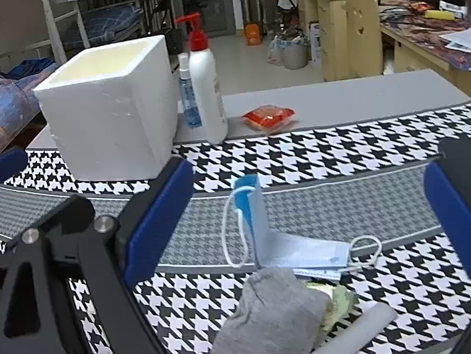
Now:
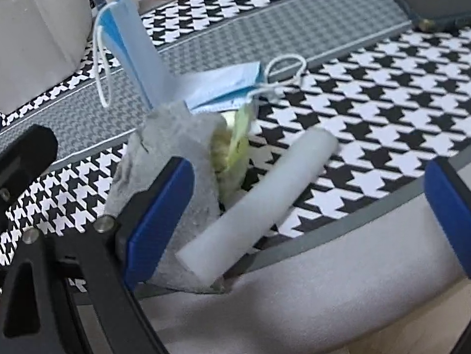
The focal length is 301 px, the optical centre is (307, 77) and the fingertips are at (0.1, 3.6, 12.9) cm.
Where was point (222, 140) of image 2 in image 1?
[328, 312]
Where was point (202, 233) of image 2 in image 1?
out of view
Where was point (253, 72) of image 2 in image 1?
[344, 254]
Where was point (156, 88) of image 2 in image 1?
[260, 241]
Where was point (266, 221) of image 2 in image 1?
out of view
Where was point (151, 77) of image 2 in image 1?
[259, 234]
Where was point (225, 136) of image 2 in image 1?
[330, 310]
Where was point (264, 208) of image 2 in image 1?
[341, 352]
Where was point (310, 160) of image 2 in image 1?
[376, 326]
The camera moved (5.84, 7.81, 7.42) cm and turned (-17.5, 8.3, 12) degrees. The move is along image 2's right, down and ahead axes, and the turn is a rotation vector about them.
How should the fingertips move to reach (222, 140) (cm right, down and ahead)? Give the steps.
In image 1: (328, 312)
Lens distortion: too large to triangulate
Depth by eye ≈ 14.1 cm
Right of the camera ≈ -4.2 cm
Down from the camera ≈ 3.1 cm
Offset = (right, down, depth) − fingertips = (-4.2, 3.1, 14.1) − (0.1, 3.6, 12.9) = (-4.3, -0.5, 1.2) cm
Between the fingers? maybe
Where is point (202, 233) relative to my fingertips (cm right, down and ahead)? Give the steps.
In image 1: out of view, so can't triangulate
Depth by eye ≈ 12.8 cm
Right of the camera ≈ -5.2 cm
Down from the camera ≈ 7.7 cm
Offset = (right, down, depth) − fingertips = (-5.2, 7.7, 12.8) − (0.1, 3.6, 12.9) = (-5.3, 4.1, -0.1) cm
Between the fingers? no
